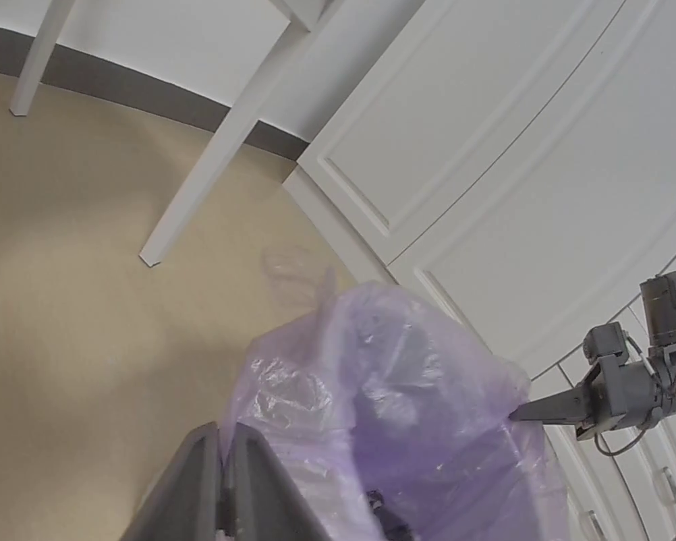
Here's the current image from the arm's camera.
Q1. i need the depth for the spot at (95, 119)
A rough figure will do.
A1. about 21 in

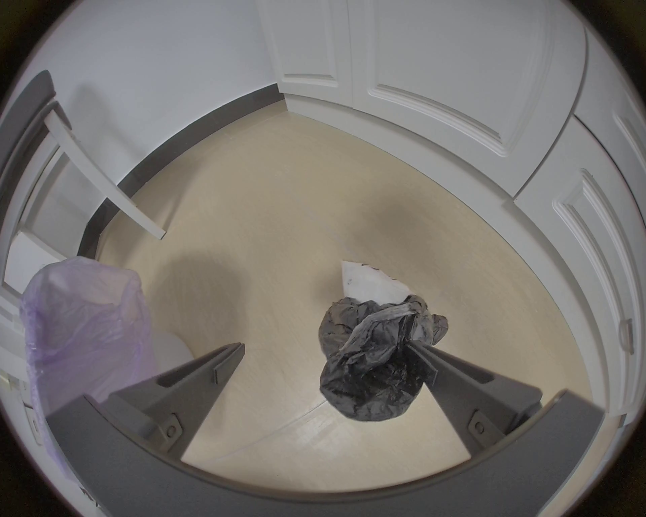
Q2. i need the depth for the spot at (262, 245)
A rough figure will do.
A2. about 12 in

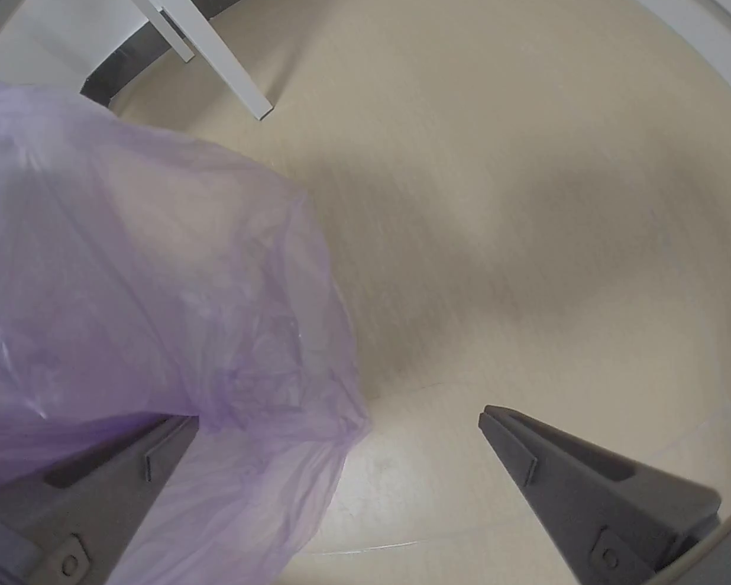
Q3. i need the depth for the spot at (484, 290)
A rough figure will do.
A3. about 9 in

